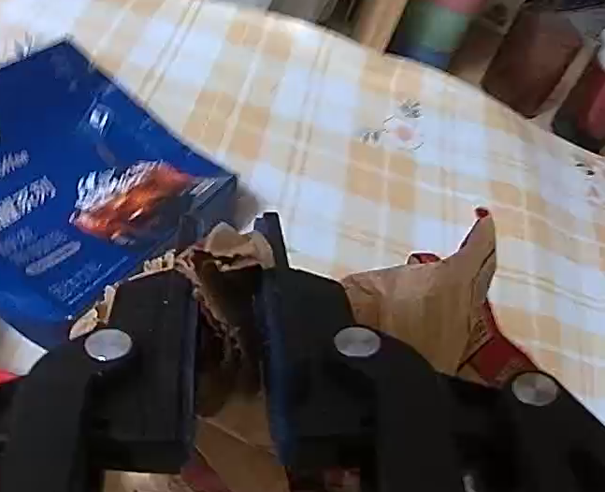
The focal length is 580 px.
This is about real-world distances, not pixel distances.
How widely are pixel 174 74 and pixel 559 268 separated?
0.295m

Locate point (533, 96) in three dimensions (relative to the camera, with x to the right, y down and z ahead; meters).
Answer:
(0.219, -0.127, 0.496)

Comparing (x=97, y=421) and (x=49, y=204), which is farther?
(x=49, y=204)

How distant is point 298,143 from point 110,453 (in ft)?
1.016

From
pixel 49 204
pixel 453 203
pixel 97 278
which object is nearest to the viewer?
pixel 97 278

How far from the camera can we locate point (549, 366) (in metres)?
0.321

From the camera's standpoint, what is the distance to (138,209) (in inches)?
10.54

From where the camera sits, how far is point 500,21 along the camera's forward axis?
0.550 meters

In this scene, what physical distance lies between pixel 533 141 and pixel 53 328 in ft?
1.244

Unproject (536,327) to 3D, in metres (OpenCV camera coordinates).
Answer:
(0.143, 0.057, 0.334)

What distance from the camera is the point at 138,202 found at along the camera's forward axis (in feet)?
0.894

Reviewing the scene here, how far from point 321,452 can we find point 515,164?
38.4cm

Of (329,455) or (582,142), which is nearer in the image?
(329,455)

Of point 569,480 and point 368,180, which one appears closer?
point 569,480

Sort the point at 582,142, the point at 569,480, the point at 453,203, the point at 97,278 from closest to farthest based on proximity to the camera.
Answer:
the point at 569,480 → the point at 97,278 → the point at 453,203 → the point at 582,142

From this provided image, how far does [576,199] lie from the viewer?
1.387 feet

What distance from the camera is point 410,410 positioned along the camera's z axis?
7.1 cm

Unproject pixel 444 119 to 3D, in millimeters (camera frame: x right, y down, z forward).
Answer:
(108, -91, 418)

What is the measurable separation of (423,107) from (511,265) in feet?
0.462

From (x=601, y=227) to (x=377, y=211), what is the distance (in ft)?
0.659

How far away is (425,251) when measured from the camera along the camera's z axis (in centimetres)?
34.5

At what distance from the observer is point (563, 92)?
1.640 ft

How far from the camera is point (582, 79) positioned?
47.3cm
